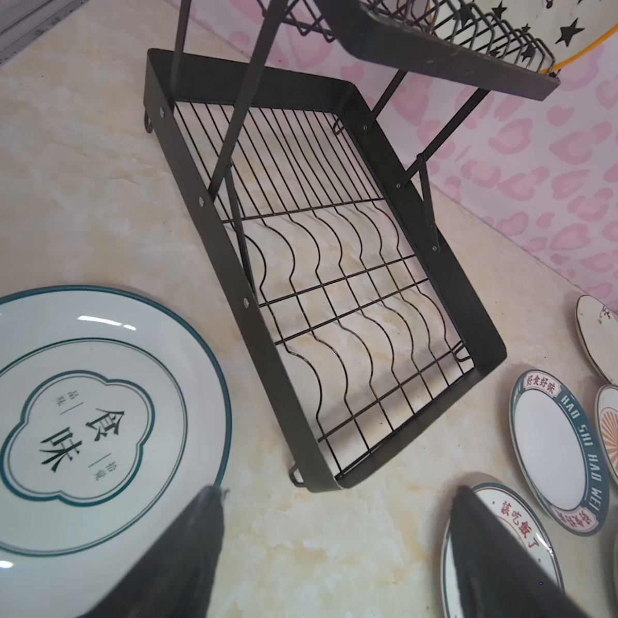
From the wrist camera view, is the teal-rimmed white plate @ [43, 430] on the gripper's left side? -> yes
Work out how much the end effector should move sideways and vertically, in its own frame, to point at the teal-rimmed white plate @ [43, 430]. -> left 19.2 cm, down 8.4 cm
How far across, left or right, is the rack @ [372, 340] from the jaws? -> right 4.6 cm
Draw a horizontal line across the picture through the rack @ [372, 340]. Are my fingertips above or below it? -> below
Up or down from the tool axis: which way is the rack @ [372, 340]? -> down
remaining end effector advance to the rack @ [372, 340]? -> 26.3 cm
